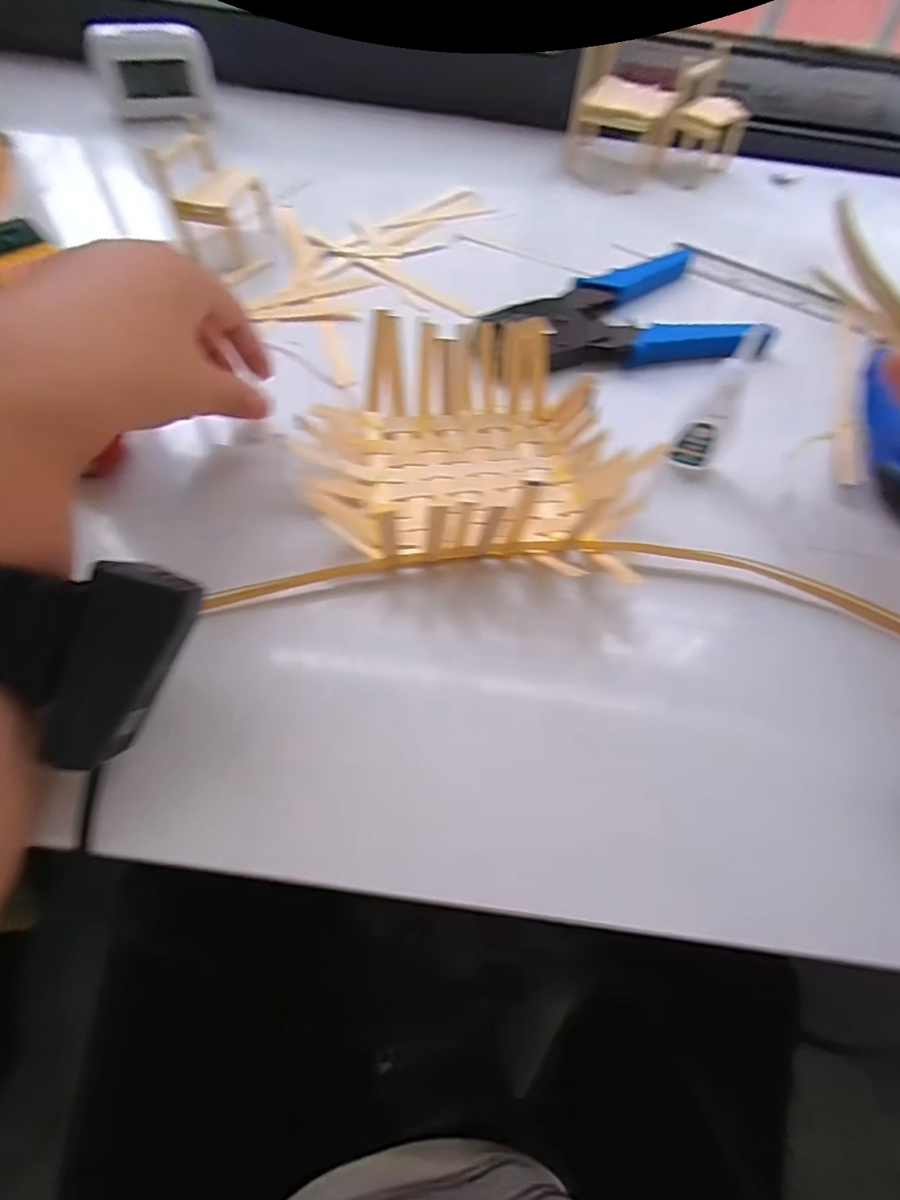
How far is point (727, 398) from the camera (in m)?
0.281
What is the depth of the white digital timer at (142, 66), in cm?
45.3
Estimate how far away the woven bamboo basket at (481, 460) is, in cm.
29.0
